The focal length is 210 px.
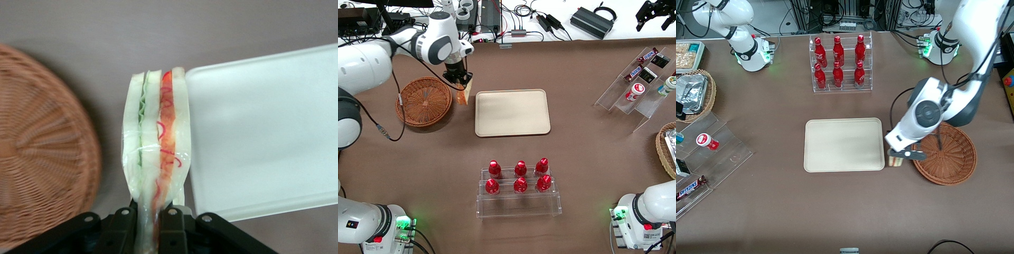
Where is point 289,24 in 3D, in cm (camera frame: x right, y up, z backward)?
(16.5, 14.5, -28.1)

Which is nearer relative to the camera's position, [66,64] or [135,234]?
[135,234]

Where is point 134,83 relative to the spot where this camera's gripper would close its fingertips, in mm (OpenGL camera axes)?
(-19, 93, -15)

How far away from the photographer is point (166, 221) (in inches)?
4.16

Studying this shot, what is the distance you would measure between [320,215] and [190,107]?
1.042ft

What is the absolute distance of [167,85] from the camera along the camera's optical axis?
6.79 inches

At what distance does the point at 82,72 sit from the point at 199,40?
0.558 ft

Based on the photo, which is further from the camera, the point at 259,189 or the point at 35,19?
the point at 259,189

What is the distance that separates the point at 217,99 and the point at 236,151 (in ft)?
0.297

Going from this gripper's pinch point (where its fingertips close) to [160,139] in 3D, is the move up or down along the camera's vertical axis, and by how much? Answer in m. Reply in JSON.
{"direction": "up", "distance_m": 0.045}

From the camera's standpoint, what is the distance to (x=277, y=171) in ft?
1.121

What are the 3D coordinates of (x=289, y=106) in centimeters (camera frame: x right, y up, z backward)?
(18.3, 3.5, -31.2)

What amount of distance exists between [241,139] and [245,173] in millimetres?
62

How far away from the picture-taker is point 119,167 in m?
0.330

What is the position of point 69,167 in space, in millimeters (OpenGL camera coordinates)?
(-154, -58, -313)

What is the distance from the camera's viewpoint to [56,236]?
0.311 ft

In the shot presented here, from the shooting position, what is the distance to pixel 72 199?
309 millimetres

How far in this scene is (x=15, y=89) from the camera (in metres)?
0.279

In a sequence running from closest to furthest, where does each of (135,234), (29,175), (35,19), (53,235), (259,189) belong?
1. (53,235)
2. (135,234)
3. (35,19)
4. (29,175)
5. (259,189)

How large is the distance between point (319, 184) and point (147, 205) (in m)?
0.359

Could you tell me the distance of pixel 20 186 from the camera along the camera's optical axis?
32.1 centimetres

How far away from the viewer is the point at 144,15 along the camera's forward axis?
0.272 m

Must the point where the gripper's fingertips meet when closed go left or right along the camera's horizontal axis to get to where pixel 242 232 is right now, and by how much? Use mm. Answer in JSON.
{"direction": "right", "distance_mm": 47}

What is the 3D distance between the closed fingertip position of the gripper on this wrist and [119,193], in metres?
0.201

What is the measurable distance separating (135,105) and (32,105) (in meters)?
0.206

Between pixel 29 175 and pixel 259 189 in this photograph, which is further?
pixel 259 189

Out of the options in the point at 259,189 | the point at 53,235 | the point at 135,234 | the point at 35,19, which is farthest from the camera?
the point at 259,189
